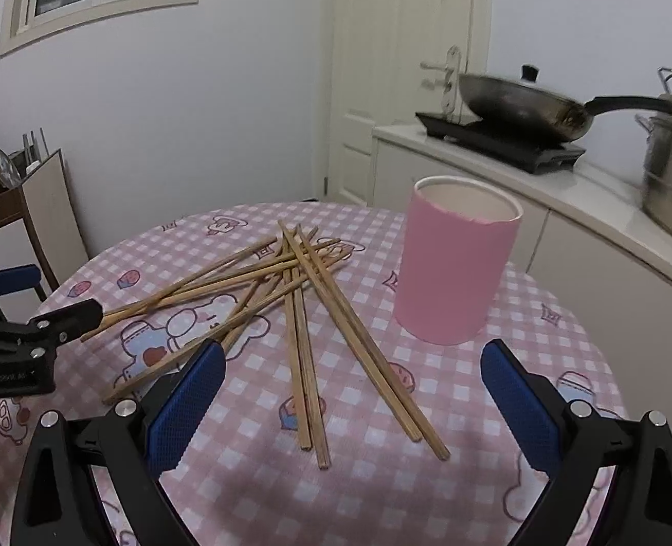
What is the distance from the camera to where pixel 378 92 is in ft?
3.95

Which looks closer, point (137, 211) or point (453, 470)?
point (453, 470)

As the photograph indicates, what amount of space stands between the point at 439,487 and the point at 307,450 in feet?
0.26

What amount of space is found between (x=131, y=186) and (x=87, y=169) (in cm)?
25.7

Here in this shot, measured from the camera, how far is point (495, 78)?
0.43 meters

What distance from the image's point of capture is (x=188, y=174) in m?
1.42

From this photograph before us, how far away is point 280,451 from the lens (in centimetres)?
16.3

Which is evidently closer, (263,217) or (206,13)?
(263,217)

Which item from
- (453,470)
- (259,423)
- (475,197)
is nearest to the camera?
(453,470)

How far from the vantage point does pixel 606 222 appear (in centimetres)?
29.5

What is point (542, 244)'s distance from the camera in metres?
0.39

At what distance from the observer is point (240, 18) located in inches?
43.24

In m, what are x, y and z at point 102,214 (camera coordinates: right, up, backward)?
(-1.164, 0.268, -1.246)

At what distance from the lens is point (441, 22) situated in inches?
31.63

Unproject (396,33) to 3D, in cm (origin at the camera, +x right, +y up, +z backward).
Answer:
(23.0, 95.4, -98.8)

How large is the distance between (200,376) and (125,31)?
160.0 centimetres

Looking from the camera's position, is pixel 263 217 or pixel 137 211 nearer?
pixel 263 217

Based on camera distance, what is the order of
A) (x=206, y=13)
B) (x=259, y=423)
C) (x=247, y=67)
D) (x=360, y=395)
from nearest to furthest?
1. (x=259, y=423)
2. (x=360, y=395)
3. (x=206, y=13)
4. (x=247, y=67)

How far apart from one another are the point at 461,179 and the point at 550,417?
0.21 metres

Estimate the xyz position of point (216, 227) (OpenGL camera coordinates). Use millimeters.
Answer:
(-151, 56, -380)

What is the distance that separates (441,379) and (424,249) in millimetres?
92

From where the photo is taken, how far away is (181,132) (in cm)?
128.6

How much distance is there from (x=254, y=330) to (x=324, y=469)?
0.12 metres
